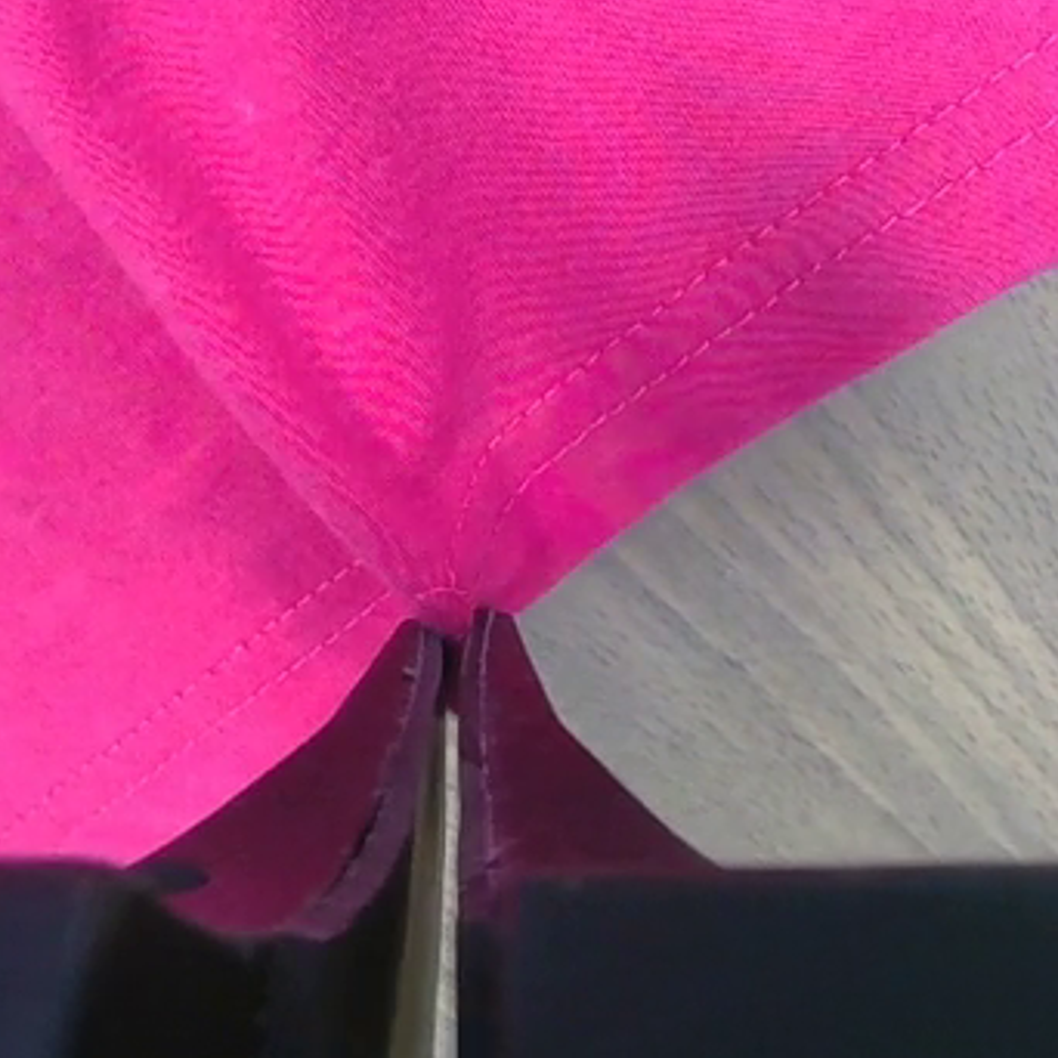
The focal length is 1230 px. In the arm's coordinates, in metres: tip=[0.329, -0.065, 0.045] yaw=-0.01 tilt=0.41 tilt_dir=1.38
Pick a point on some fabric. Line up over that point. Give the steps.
Fabric: at (146, 211)
Where the gripper would land: (455, 609)
Gap right in the image ≈ -0.033 m
Gap up in the image ≈ 0.051 m
Image right, in the arm's axes = (cos(yaw), sin(yaw)) = (cos(-0.01), sin(-0.01)) = (1.000, -0.010)
Image up, in the arm's axes = (-sin(yaw), cos(yaw)) = (0.010, 1.000)
Move = gap right × image right + gap up × image up = -0.033 × (1.000, -0.010) + 0.051 × (0.010, 1.000) = (-0.032, 0.051) m
Goal = tip + move = (0.329, -0.065) + (-0.032, 0.051) = (0.297, -0.014) m
Length of the move = √((-0.032)² + 0.051²) = 0.060 m
Lined up already (within 0.02 m)? 0.060 ≥ 0.02, so no
